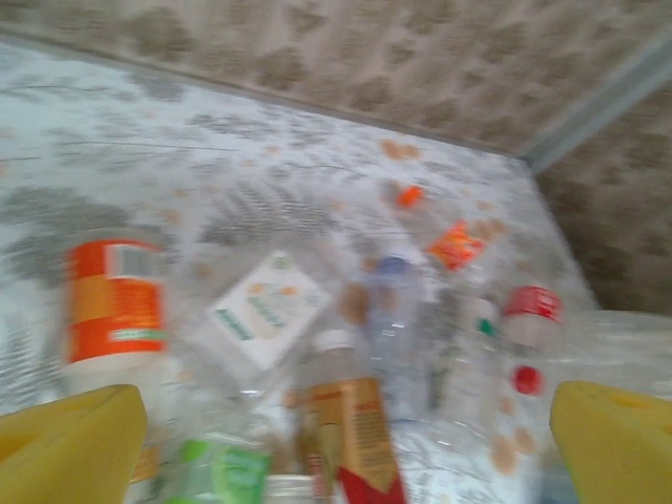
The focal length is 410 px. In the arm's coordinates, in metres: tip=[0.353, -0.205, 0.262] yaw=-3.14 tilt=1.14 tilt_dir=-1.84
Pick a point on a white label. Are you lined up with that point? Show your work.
White label: pixel (265, 314)
Spot straight below the gripper: (180, 483)
Offset right in the picture ≈ 0.038 m
Offset up in the picture ≈ 0.114 m
Picture right, in the arm's axes = (cos(yaw), sin(yaw)) = (cos(-3.14), sin(-3.14)) = (-1.000, -0.002)
Picture up, in the arm's axes = (-sin(yaw), cos(yaw)) = (0.002, -1.000)
Move = offset right * picture right + offset up * picture up = 0.038 * (-1.000, -0.002) + 0.114 * (0.002, -1.000) = (-0.038, -0.114) m
Target = tip + move = (0.353, -0.205) + (-0.038, -0.114) = (0.315, -0.319) m
Distance to move = sqrt((-0.038)^2 + (-0.114)^2) = 0.120 m
Lined up (within 0.02 m)? 0.120 >= 0.02, so no
